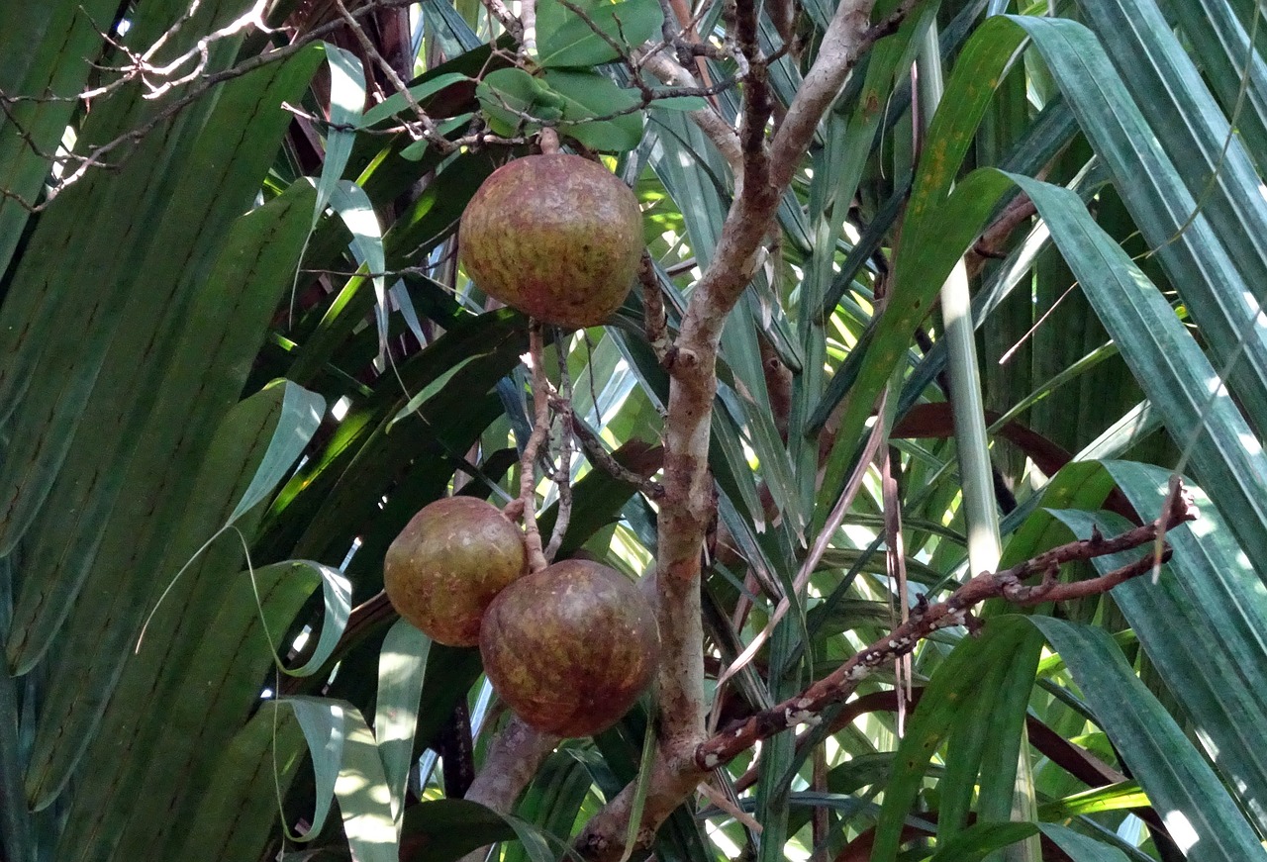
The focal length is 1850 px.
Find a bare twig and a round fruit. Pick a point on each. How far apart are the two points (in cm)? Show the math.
Bare twig: pixel (950, 619), depth ~ 103.4 cm
Round fruit: pixel (570, 646), depth ~ 103.9 cm
Offset across the image ~ 21.3 cm
Depth offset = 103.9 - 103.4 = 0.5 cm
Straight-line distance = sqrt(offset across the image**2 + depth offset**2) = sqrt(21.3**2 + 0.5**2) = 21.3 cm
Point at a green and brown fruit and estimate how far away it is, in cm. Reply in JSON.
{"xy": [554, 239], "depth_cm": 104.5}
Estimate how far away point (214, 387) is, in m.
1.43
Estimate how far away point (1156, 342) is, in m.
0.99
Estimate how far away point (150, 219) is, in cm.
151.1
